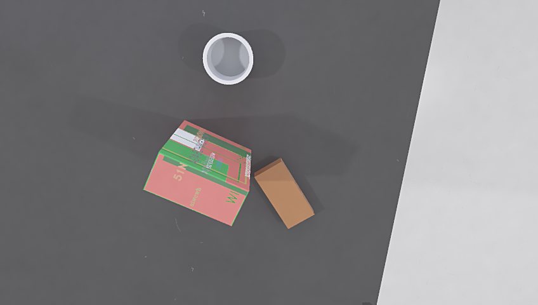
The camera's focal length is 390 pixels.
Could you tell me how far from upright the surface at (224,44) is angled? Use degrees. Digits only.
90

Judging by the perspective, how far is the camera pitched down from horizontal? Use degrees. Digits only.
73

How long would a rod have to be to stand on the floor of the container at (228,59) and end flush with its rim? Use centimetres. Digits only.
2.8

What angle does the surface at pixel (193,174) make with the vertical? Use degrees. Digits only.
90

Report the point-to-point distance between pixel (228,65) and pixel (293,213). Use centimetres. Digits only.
16.0

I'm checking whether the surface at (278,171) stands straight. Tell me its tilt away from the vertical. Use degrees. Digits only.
90

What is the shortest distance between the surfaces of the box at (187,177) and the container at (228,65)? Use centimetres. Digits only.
5.2

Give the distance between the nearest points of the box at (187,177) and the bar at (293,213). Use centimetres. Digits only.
1.3

